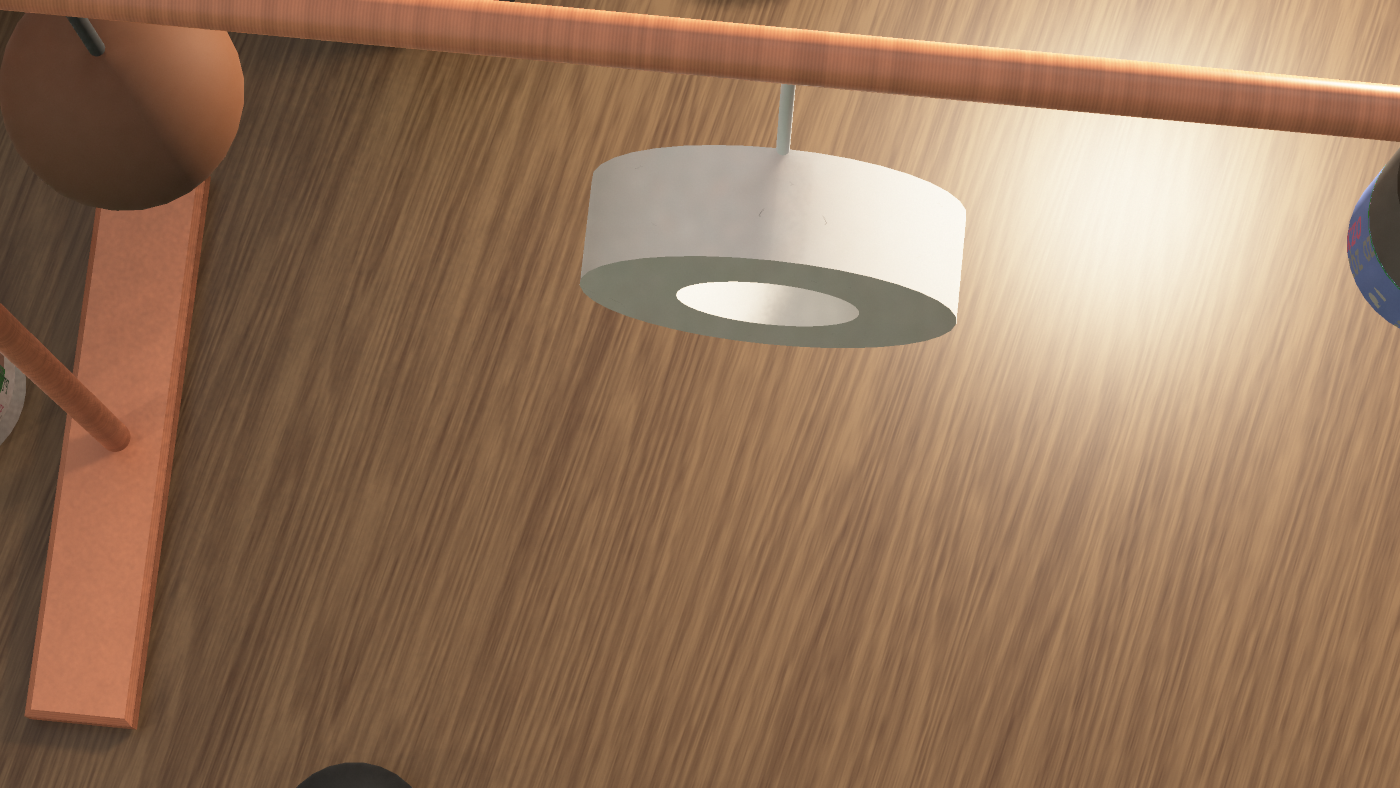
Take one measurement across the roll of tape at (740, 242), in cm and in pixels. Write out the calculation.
Physical size ≈ 6.4 cm
Edges: (586, 227), (961, 265)
Apparent size = √((961 - 586)² + (265 - 227)²) = 377 px
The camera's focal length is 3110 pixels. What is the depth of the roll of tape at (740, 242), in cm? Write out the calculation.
Depth = focal length × physical size / apparent size = 3110 × 6.4 / 377 = 52.8 cm
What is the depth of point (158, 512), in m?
0.871
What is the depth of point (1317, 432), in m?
0.885
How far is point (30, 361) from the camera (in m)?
0.753
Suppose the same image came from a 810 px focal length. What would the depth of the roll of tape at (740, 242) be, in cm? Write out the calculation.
Depth = focal length × physical size / apparent size = 810 × 6.4 / 377 = 13.8 cm
